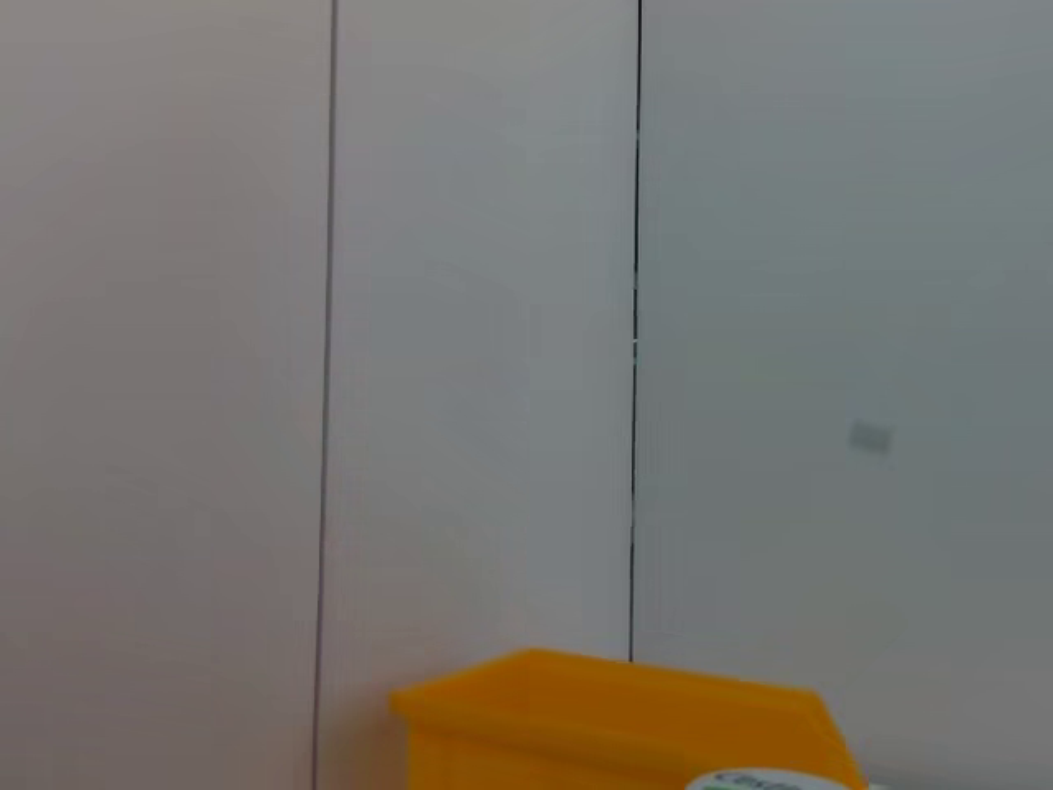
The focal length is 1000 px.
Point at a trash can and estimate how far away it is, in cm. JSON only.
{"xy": [535, 720], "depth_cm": 47.6}
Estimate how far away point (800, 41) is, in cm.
85.2
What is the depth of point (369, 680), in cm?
58.6
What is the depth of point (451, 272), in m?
0.665
